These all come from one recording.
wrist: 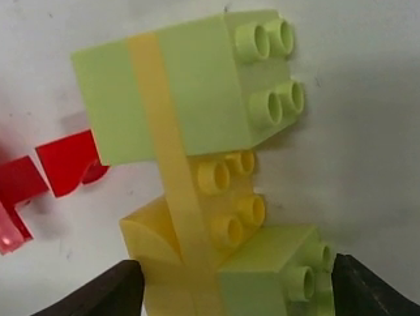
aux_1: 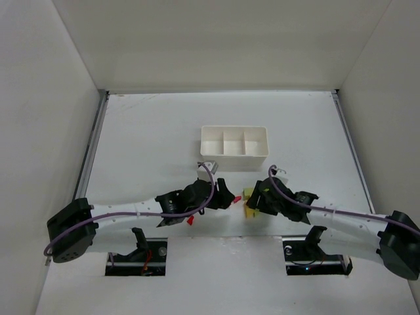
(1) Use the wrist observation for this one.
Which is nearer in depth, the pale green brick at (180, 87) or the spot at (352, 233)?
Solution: pale green brick at (180, 87)
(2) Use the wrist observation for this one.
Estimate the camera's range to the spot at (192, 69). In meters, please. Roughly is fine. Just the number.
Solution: 0.12
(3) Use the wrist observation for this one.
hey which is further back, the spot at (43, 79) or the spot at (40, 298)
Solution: spot at (40, 298)
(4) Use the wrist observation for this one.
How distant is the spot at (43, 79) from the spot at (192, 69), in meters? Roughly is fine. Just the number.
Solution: 0.09
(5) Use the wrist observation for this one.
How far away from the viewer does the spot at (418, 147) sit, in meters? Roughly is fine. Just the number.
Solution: 0.13
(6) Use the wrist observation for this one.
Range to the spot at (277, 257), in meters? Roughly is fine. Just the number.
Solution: 0.13
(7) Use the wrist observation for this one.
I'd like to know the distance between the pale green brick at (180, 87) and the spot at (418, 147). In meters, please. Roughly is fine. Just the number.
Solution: 0.06
